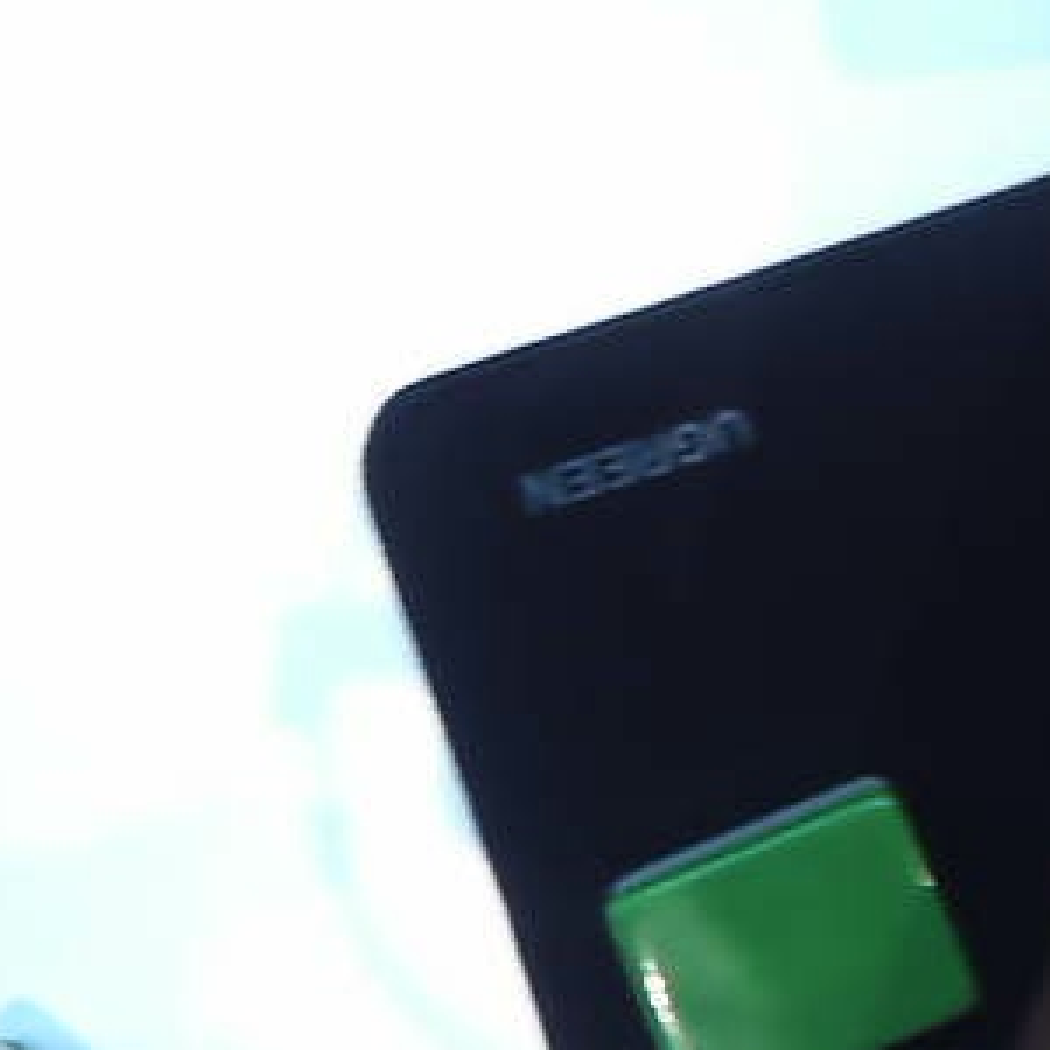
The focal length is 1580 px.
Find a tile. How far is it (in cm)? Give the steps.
Pixel: (789, 946)
Endpoints: (641, 1008), (935, 887)
Span in the image = sqrt((935 - 641)^2 + (1008 - 887)^2) = 318 px
Real span: about 4.4 cm
Distance from the camera = focal length * real span / span in the image = 1580 * 4.4 / 318 = 21.9 cm
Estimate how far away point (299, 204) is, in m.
0.245
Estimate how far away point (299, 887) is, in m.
0.242
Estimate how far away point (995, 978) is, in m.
0.239
